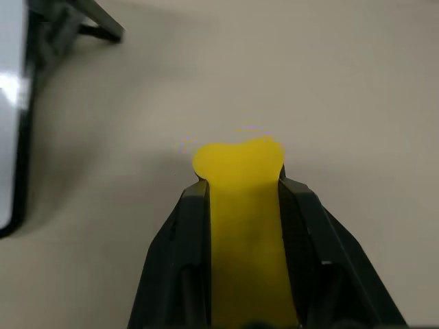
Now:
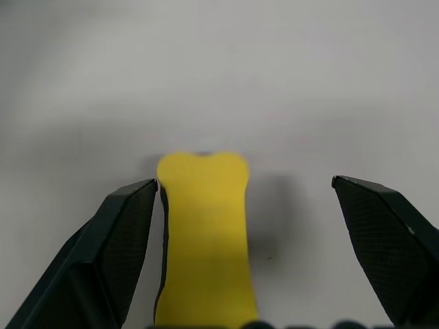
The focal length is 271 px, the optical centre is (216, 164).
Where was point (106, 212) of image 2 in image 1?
on the gripper
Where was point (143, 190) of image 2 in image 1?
on the gripper
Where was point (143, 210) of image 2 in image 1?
on the gripper
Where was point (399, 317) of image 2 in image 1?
on the gripper
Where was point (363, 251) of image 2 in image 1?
on the gripper
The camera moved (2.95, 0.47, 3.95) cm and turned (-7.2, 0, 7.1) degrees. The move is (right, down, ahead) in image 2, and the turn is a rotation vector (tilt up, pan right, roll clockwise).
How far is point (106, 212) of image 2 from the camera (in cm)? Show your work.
Same point in image 1: it moves with the camera, so can't triangulate
Estimated depth ≈ 6.9 cm
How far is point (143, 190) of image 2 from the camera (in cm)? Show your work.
Same point in image 1: it moves with the camera, so can't triangulate
Estimated depth ≈ 8.5 cm
